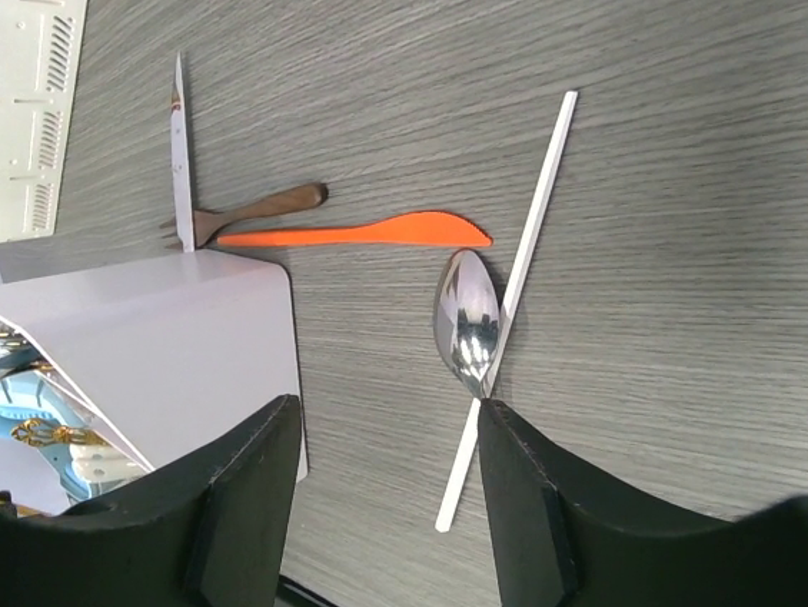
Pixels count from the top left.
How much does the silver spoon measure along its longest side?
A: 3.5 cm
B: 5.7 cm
B
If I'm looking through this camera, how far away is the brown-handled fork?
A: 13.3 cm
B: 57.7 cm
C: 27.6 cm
C
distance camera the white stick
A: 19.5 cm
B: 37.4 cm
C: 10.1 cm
A
